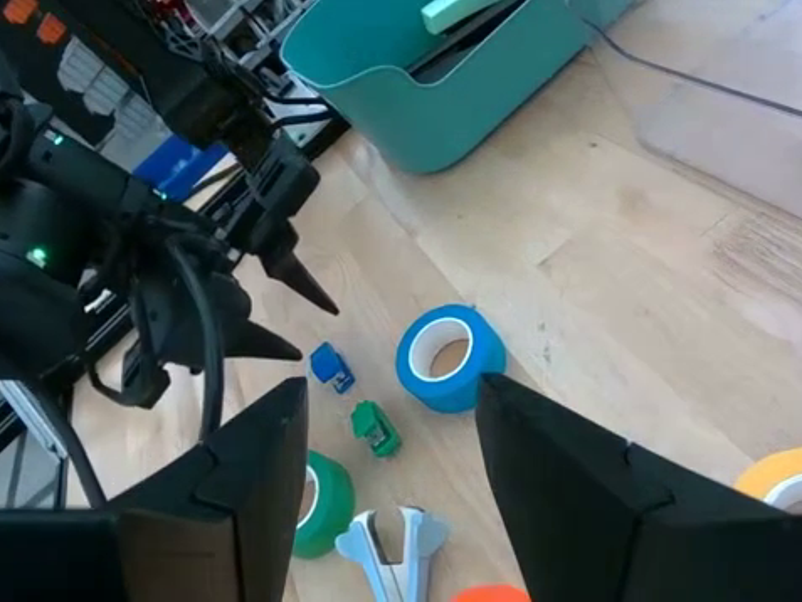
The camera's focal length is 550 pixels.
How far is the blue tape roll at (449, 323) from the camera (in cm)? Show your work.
Real size ≈ 6.1 cm
Edge pixels: (415, 397), (483, 318)
Size in the image = √((483 − 415)² + (397 − 318)²) = 104 px
Depth = focal length × real size ÷ size in the image = 550 × 6.1 ÷ 104 = 32.3 cm
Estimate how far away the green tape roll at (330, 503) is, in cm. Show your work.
Real size ≈ 5.3 cm
Edge pixels: (318, 555), (334, 463)
Size in the image = √((334 − 318)² + (555 − 463)²) = 93 px
Depth = focal length × real size ÷ size in the image = 550 × 5.3 ÷ 93 = 31.3 cm
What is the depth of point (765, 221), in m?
0.276
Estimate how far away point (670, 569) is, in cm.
5.3
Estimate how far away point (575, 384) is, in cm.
29.1
